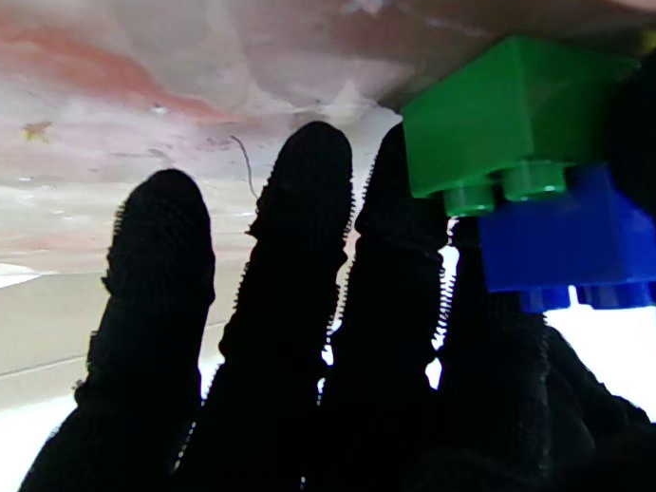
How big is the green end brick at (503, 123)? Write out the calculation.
Actual size ≈ 3.5 cm
Edge pixels: (407, 148), (609, 96)
Apparent size = sqrt((609 - 407)^2 + (148 - 96)^2) = 209 px
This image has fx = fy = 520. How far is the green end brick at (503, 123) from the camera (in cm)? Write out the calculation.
Depth = focal length * actual size / apparent size = 520 * 3.5 / 209 = 8.7 cm
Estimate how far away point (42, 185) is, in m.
0.144
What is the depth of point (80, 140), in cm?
11.1
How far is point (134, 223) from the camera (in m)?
0.101
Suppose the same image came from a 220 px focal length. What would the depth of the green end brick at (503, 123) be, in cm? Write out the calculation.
Depth = focal length * actual size / apparent size = 220 * 3.5 / 209 = 3.7 cm
